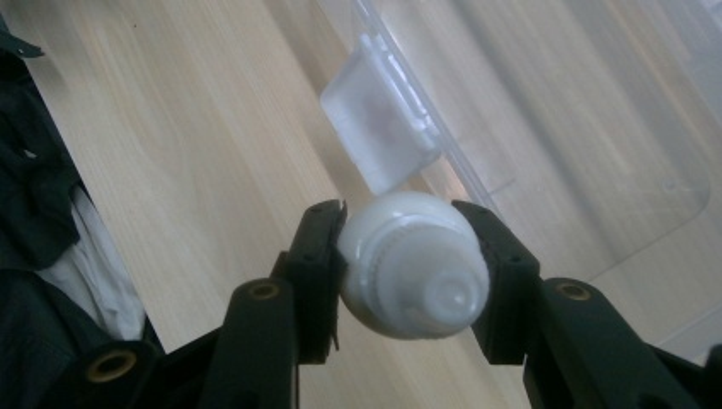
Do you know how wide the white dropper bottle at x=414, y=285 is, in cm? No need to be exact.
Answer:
My estimate is 3 cm.
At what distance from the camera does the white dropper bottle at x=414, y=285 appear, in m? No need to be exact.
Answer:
It's 0.07 m away.
